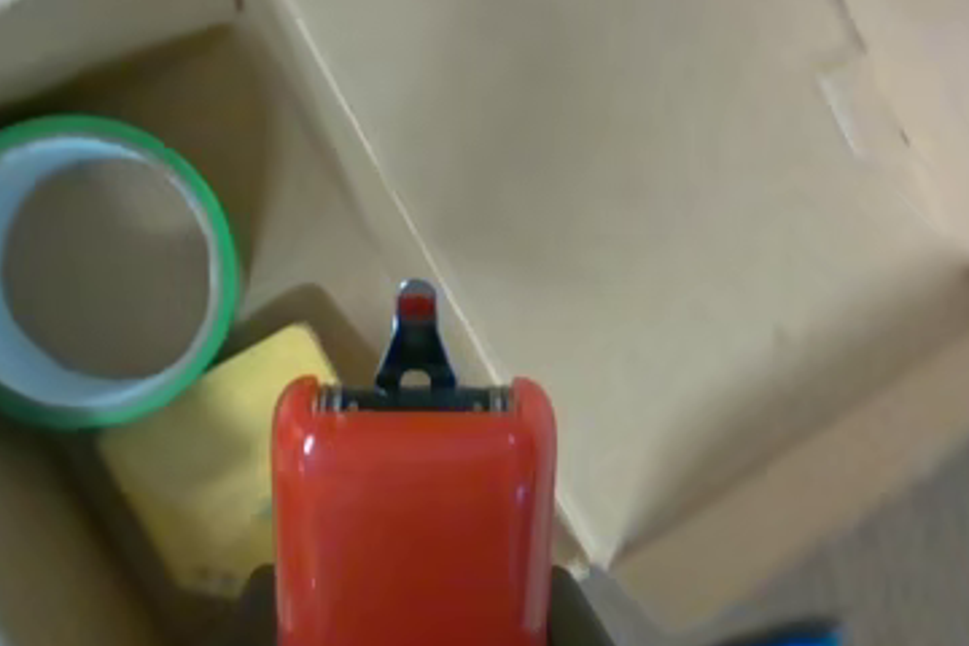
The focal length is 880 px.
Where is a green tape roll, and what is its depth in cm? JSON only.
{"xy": [20, 380], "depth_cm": 26.0}
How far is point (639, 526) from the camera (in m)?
0.223
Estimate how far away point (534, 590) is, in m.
0.072
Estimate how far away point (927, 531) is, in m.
0.344
